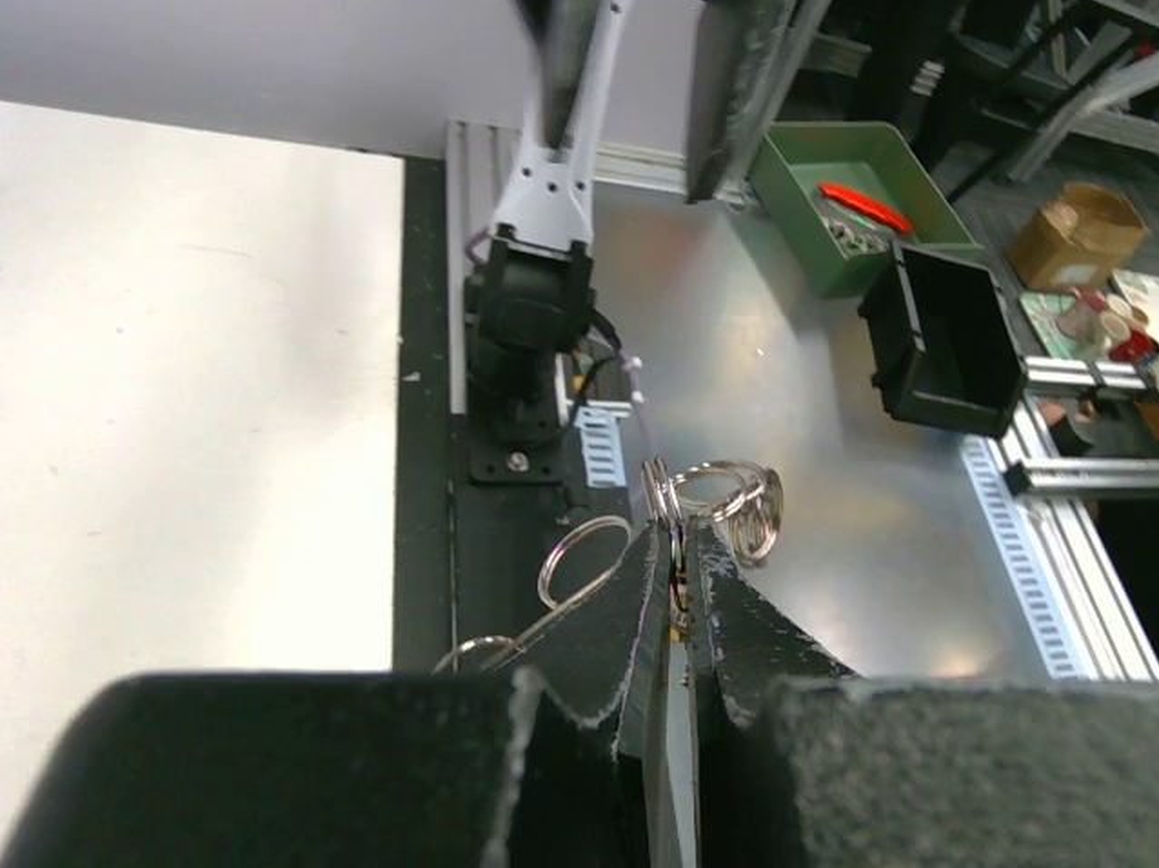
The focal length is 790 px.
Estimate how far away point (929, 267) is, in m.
0.762
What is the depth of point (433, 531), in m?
0.533
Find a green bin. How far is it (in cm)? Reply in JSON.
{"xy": [782, 178], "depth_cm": 80.9}
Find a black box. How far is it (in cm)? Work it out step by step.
Position in the image: (950, 333)
Edges: (869, 326), (1019, 355)
Apparent span = sqrt((1019 - 869)^2 + (355 - 326)^2) = 153 px
True span: about 14.0 cm
Distance = focal length * true span / apparent span = 790 * 14.0 / 153 = 72.3 cm
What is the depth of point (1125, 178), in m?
3.087
